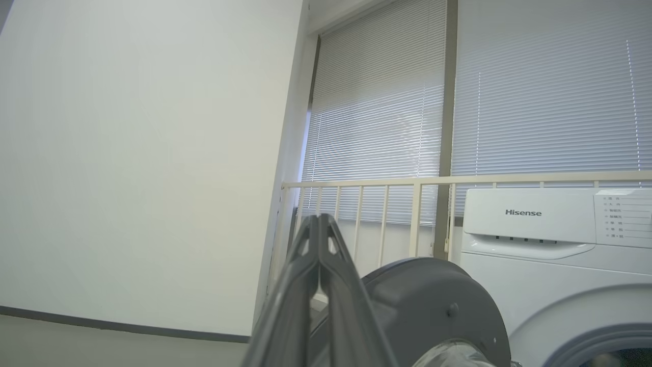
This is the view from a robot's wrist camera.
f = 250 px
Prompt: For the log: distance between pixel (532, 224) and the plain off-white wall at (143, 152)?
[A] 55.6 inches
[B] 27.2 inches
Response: A

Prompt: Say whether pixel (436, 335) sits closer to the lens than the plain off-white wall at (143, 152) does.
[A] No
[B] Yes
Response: B

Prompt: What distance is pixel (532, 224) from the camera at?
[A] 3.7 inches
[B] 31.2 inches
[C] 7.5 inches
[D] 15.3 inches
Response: D

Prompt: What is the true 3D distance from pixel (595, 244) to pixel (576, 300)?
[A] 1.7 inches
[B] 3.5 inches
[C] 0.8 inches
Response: B

